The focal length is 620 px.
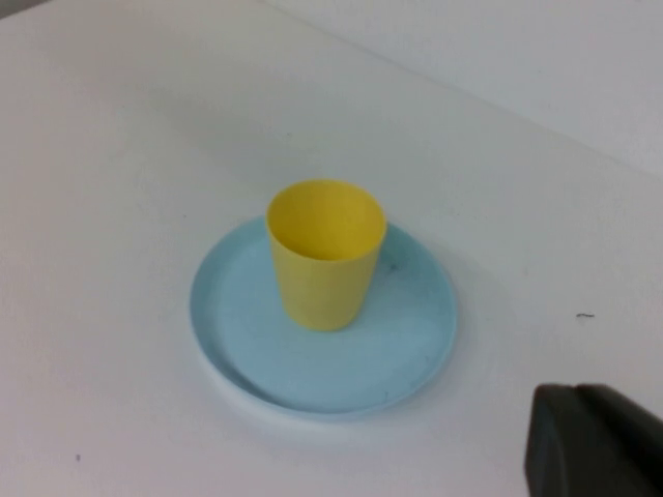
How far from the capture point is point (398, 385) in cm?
40.0

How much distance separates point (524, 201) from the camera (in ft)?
1.74

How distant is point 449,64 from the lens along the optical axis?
2.102ft

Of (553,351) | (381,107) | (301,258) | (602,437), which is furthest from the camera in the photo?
(381,107)

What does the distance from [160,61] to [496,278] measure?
0.41 metres

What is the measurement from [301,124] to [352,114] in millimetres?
52

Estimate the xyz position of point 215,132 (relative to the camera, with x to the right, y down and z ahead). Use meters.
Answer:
(-0.099, -0.115, 0.582)

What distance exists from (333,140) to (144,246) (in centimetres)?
20.2

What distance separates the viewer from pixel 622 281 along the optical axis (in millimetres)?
480

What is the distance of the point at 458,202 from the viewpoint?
1.719 feet

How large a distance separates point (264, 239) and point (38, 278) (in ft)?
0.54

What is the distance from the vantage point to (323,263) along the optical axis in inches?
14.31

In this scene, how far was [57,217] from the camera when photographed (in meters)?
0.50

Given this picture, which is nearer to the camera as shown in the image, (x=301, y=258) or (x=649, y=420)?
(x=649, y=420)

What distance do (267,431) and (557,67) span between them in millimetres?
418

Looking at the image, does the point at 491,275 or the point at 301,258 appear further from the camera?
the point at 491,275

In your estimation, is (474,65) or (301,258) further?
(474,65)

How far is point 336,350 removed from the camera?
416 millimetres

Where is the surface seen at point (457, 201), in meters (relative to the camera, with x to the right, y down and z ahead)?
(0.112, -0.046, 0.525)

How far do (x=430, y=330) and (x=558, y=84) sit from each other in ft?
0.97

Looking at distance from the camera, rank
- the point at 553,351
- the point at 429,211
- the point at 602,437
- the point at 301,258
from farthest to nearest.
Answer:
the point at 429,211
the point at 553,351
the point at 301,258
the point at 602,437

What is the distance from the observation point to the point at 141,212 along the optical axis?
50.6cm

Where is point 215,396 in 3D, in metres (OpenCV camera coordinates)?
(-0.067, 0.088, 0.393)
